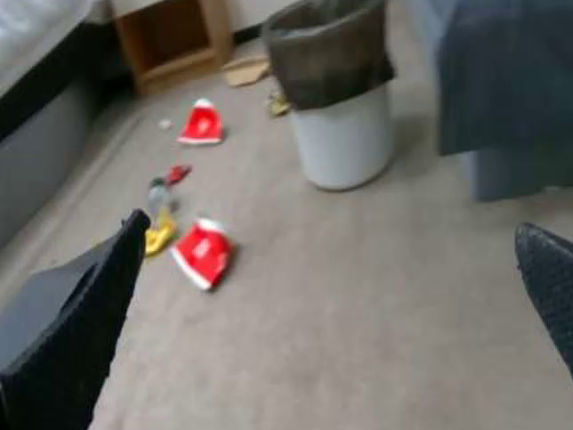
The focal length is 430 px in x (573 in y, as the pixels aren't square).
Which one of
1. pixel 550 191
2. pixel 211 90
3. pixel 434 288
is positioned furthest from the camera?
pixel 211 90

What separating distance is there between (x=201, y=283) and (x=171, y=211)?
32.7 centimetres

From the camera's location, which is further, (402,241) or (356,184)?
(356,184)

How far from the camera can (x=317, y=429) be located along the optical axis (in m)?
0.526

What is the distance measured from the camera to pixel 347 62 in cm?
78.7

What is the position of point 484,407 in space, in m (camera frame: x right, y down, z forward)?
(0.225, 0.164, 0.476)

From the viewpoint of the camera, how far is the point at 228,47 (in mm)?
1977

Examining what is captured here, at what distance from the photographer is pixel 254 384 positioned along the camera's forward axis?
0.610m

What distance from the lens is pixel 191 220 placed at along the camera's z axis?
1010 millimetres

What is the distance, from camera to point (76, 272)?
0.325ft

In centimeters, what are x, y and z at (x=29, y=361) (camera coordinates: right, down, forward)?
(-4.5, 1.9, 7.6)

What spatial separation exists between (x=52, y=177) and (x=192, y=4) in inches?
35.81

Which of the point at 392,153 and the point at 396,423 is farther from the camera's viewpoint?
the point at 392,153

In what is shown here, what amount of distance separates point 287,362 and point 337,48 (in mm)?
420

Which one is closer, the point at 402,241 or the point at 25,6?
the point at 402,241

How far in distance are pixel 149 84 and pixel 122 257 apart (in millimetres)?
1956

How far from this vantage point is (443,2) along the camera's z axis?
24.85 inches

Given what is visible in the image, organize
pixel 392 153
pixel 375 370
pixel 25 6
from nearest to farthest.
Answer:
1. pixel 375 370
2. pixel 392 153
3. pixel 25 6

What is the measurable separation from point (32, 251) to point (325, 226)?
31.99 inches

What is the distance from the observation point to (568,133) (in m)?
0.661

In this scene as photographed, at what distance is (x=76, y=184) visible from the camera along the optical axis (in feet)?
4.621

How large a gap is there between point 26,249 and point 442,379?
1109mm

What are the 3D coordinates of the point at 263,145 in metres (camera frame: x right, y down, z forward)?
(-0.061, -0.139, 1.191)
